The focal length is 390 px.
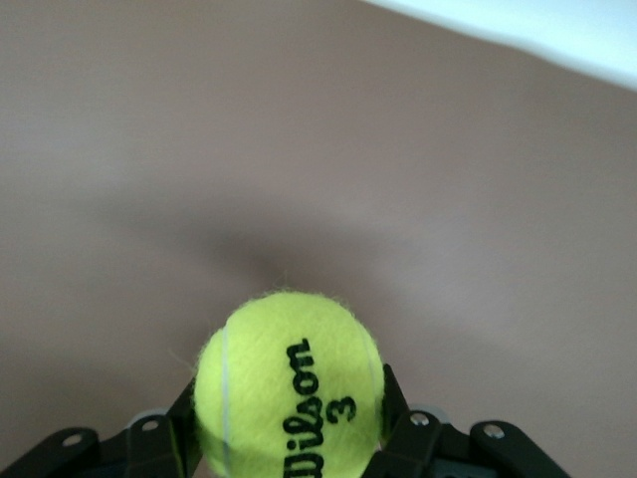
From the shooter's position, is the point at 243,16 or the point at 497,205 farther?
the point at 243,16

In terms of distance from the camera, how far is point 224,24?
10.83 inches

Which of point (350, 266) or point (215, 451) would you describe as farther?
point (350, 266)

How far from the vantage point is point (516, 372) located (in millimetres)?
247

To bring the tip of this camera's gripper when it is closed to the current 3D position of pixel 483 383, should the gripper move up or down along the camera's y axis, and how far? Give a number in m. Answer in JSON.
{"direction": "down", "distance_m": 0.033}

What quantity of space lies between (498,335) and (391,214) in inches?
4.10

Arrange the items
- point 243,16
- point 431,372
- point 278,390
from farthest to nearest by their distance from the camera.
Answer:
point 243,16 → point 431,372 → point 278,390

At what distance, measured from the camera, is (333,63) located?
267 millimetres

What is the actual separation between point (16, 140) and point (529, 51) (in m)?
0.371

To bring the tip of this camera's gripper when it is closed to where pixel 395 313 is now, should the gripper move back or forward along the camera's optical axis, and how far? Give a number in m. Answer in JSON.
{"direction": "forward", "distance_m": 0.091}

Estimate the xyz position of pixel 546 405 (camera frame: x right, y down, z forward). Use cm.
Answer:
(14.5, 10.6, 24.4)

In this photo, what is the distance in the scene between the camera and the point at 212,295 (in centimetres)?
26.6

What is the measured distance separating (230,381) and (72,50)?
295mm

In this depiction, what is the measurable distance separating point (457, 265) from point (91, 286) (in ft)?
0.840

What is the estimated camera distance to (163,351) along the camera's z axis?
268 millimetres

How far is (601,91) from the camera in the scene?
0.251 m

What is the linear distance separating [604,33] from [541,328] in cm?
19.9

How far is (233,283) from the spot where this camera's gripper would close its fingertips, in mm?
117

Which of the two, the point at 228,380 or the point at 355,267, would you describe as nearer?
the point at 228,380

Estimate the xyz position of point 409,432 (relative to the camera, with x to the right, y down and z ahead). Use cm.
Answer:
(2.5, 5.3, 10.6)

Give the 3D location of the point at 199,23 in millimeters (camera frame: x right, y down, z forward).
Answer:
(-88, -157, 277)

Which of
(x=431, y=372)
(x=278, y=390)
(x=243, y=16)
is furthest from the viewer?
(x=243, y=16)

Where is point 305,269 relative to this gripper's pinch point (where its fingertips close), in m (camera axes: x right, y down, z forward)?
(0.000, -0.040, 0.098)

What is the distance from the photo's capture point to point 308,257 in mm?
262

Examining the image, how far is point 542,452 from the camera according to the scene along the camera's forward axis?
0.315 ft

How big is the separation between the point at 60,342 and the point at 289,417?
0.796ft

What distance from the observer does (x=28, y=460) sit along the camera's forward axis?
0.096m
